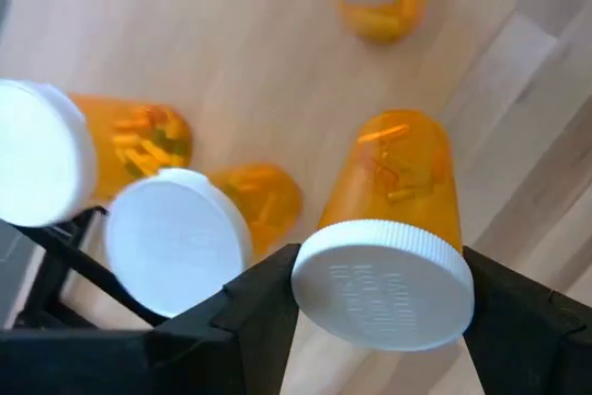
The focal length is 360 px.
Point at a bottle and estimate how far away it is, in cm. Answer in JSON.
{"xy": [384, 280], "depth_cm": 8.2}
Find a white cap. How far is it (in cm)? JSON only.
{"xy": [43, 196], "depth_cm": 11.1}
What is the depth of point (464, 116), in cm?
28.5
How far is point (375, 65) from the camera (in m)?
0.150
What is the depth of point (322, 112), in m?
0.159
